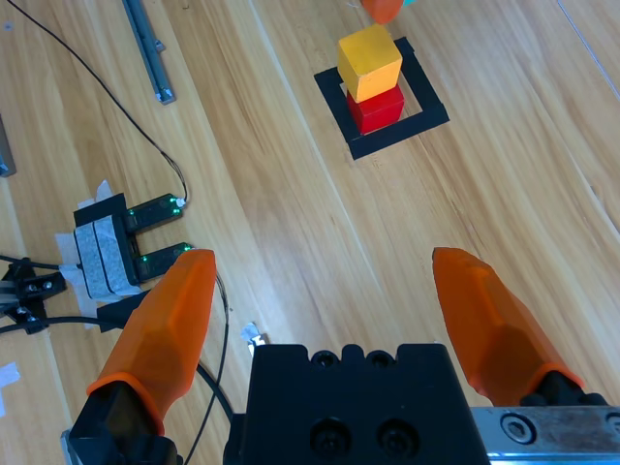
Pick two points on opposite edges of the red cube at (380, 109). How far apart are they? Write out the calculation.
True span ≈ 4.8 cm
Endpoints: (351, 113), (403, 106)
Span in the image = √((403 − 351)² + (113 − 106)²) = 52 px
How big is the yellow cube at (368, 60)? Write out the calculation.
True span ≈ 5.1 cm
Endpoints: (356, 33), (382, 91)
Span in the image = √((382 − 356)² + (91 − 33)²) = 64 px
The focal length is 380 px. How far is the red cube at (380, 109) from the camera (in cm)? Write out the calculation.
Distance = focal length × true span / span in the image = 380 × 4.8 / 52 = 35.1 cm
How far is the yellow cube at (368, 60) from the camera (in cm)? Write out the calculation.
Distance = focal length × true span / span in the image = 380 × 5.1 / 64 = 30.3 cm
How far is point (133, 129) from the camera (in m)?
0.397
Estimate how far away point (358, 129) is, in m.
0.375
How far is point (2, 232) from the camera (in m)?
0.389
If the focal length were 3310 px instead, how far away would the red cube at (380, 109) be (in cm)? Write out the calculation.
Distance = focal length × true span / span in the image = 3310 × 4.8 / 52 = 305.5 cm
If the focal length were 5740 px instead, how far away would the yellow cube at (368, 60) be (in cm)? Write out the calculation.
Distance = focal length × true span / span in the image = 5740 × 5.1 / 64 = 457.4 cm
